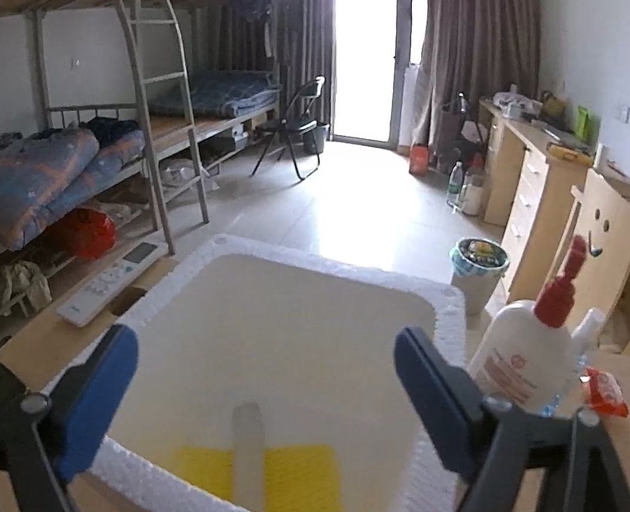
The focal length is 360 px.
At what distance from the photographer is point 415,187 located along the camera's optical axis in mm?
2722

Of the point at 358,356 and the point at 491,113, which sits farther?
the point at 491,113

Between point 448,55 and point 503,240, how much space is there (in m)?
1.904

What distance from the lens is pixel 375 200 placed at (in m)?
2.467

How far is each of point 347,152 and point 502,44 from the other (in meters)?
1.865

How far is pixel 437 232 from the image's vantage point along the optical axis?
2162mm

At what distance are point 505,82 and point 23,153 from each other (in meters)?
3.557

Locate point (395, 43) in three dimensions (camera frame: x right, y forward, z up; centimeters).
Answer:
(82.9, 291.2, 197.2)

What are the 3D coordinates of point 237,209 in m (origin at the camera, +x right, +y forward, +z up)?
(-0.487, 2.225, 0.296)

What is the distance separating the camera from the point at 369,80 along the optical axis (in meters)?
3.167

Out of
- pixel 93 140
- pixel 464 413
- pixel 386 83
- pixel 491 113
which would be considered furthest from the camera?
pixel 386 83

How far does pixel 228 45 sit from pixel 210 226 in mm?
2337

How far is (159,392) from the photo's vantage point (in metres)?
0.188

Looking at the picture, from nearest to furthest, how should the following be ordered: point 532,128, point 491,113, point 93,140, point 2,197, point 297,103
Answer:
point 2,197
point 93,140
point 532,128
point 491,113
point 297,103

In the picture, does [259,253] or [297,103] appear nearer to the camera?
[259,253]

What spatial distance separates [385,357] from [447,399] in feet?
0.488

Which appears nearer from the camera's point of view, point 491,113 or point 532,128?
point 532,128

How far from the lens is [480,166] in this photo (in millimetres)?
2447

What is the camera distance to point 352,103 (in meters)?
3.331

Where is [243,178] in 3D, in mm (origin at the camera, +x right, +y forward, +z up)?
(-540, 2641, 589)

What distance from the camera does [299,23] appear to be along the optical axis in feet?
9.326

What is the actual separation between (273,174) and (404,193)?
1.023 metres

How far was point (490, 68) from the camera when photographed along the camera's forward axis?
2.621m
